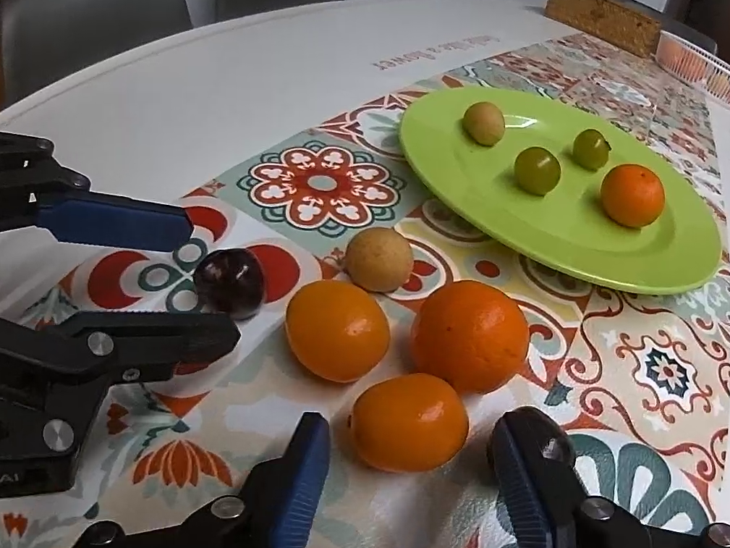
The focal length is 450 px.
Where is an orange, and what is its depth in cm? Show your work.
Pixel: (471, 334)
Opposite edges: (419, 308), (521, 364)
Size in the image = √((521 − 419)² + (364 − 308)²) = 116 px
Real size ≈ 3.8 cm
Depth = focal length × real size ÷ size in the image = 450 × 3.8 ÷ 116 = 14.7 cm
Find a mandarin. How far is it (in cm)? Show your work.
Pixel: (406, 423)
Opposite edges: (352, 437), (466, 411)
Size in the image = √((466 − 352)² + (437 − 411)²) = 117 px
Real size ≈ 3.4 cm
Depth = focal length × real size ÷ size in the image = 450 × 3.4 ÷ 117 = 13.1 cm
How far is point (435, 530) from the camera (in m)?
0.12
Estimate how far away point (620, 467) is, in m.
0.15
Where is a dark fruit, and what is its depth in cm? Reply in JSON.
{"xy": [230, 279], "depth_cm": 14.8}
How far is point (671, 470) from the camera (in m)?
0.15
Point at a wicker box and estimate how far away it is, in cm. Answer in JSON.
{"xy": [571, 4], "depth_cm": 77.3}
